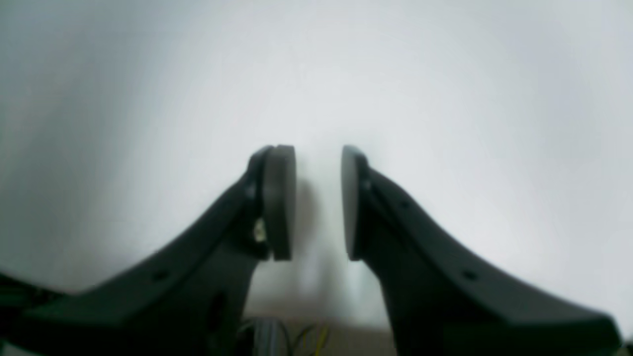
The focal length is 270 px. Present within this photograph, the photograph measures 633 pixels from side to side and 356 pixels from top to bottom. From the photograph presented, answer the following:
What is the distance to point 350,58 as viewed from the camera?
0.202m

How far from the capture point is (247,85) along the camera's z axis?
0.642 ft

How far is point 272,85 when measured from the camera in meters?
0.196
